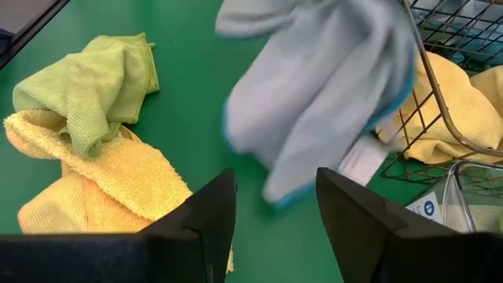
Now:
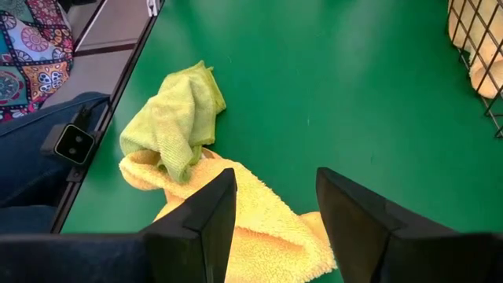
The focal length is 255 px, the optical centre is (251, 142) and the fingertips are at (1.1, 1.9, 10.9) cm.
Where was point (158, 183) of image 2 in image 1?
[55, 153]
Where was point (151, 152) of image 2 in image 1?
[55, 115]
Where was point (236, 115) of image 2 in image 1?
[168, 101]
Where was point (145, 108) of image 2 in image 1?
[60, 64]
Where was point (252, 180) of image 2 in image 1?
[169, 171]
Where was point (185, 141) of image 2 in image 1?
[102, 113]
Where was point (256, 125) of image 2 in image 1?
[187, 116]
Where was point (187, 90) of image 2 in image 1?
[118, 59]
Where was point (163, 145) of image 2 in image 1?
[73, 111]
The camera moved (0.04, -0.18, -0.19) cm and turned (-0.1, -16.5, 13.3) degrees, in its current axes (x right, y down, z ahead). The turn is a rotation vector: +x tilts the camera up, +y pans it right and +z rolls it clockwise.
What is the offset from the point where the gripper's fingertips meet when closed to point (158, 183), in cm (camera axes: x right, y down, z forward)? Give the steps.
Match in image 1: (55, 153)
Lens distortion: small
Without the rotation = (55, 153) rotated by (0.1, 16.5, -13.3) degrees = (159, 181)
Shift in y = 181 − 183 = -2 px, too small to triangulate
Depth by eye ≈ 25.3 cm
Right of the camera = (x − centre x) × depth ÷ focal length = (158 − 251) × 25.3 ÷ 255 = -9.2 cm
Down from the camera = (y − centre y) × depth ÷ focal length = (183 − 142) × 25.3 ÷ 255 = 4.1 cm
From the fingertips = (right, down, depth) − fingertips = (-9.2, 4.1, 25.3) − (1.1, 1.9, 10.9) = (-10.3, 2.2, 14.4) cm
If I closed now, would that point be between the fingertips? no
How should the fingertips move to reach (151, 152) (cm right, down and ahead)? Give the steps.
Match in image 1: (55, 115)
Lens distortion: small
Without the rotation = (55, 115) rotated by (0.1, 16.5, -13.3) degrees = (152, 150)
Shift in y = 150 − 152 = -2 px, too small to triangulate
Depth by eye ≈ 27.9 cm
Right of the camera ≈ -11.1 cm
Down from the camera ≈ 1.1 cm
From the fingertips = (right, down, depth) − fingertips = (-11.1, 1.1, 27.9) − (1.1, 1.9, 10.9) = (-12.2, -0.8, 17.0) cm
If I closed now, would that point be between the fingertips? no
